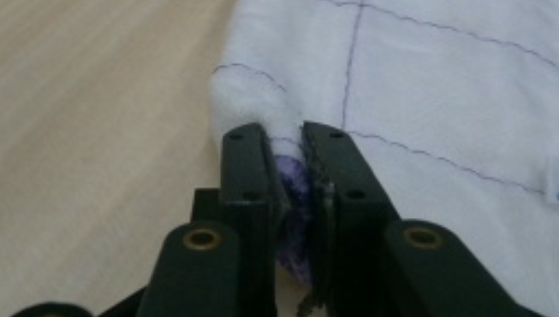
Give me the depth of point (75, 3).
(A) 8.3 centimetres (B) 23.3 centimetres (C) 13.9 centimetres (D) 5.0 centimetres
(C)
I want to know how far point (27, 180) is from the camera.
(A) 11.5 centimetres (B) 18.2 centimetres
(A)
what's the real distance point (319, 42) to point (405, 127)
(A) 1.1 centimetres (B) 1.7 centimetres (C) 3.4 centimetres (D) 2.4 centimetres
(C)
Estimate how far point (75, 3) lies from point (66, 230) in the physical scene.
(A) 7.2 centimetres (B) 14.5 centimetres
(A)
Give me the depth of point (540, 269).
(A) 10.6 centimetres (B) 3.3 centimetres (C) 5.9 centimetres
(A)
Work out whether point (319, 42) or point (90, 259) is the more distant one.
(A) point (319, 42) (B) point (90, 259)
(A)
